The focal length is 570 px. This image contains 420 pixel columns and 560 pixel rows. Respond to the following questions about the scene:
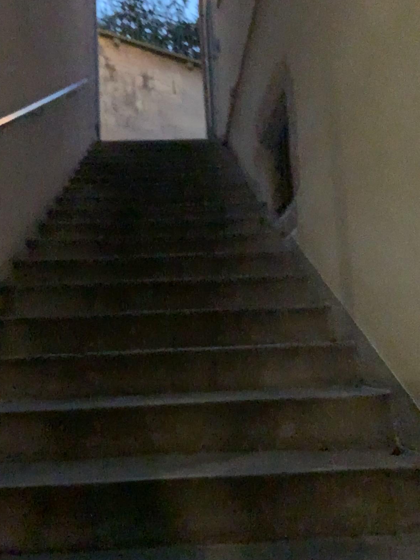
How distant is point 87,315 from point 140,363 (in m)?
0.49

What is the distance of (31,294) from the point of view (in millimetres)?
2881

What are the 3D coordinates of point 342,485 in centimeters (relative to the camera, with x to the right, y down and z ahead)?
(37, 58, 162)

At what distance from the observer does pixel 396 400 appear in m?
1.95

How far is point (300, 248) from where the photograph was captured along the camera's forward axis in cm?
316

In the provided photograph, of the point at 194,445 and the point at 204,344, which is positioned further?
the point at 204,344

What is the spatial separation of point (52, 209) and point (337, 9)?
270cm

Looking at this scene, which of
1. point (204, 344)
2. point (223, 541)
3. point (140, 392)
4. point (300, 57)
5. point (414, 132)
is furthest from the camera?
point (300, 57)

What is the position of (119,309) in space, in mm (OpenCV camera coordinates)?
(-437, 146, 2746)

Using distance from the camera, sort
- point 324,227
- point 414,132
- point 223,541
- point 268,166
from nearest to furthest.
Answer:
1. point 223,541
2. point 414,132
3. point 324,227
4. point 268,166

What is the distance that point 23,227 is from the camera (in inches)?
137

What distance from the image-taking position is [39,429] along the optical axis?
194cm

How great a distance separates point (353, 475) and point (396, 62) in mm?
1240

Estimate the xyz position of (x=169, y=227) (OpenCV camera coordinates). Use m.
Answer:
(-0.28, -0.36, 3.93)

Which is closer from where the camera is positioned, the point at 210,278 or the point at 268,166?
the point at 210,278

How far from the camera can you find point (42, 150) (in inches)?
159

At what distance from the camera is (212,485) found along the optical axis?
1.61 metres

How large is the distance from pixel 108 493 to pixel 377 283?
1.13 meters

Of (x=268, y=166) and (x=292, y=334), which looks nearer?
(x=292, y=334)

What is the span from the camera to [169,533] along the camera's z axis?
60.8 inches

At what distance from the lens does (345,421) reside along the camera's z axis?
196cm

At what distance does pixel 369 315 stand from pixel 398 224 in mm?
368

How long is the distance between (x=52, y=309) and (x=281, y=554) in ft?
5.47
